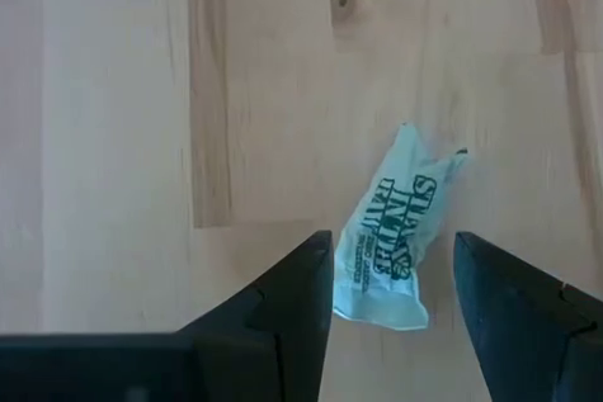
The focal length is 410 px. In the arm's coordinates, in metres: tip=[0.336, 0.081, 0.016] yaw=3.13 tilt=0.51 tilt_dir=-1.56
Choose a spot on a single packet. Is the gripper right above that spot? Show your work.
Single packet: at (386, 244)
Where the gripper would land: (395, 249)
Gap right in the image ≈ -0.002 m
Gap up in the image ≈ 0.001 m
Image right, in the arm's axes = (cos(yaw), sin(yaw)) = (cos(3.13), sin(3.13)) = (-1.000, 0.012)
Image up, in the arm's axes = (-sin(yaw), cos(yaw)) = (-0.012, -1.000)
Move = gap right × image right + gap up × image up = -0.002 × (-1.000, 0.012) + 0.001 × (-0.012, -1.000) = (0.002, -0.001) m
Target = tip + move = (0.336, 0.081) + (0.002, -0.001) = (0.338, 0.080) m
Distance to move = √(0.002² + (-0.001)²) = 0.002 m
Lined up (within 0.02 m)? 0.002 < 0.02, so yes
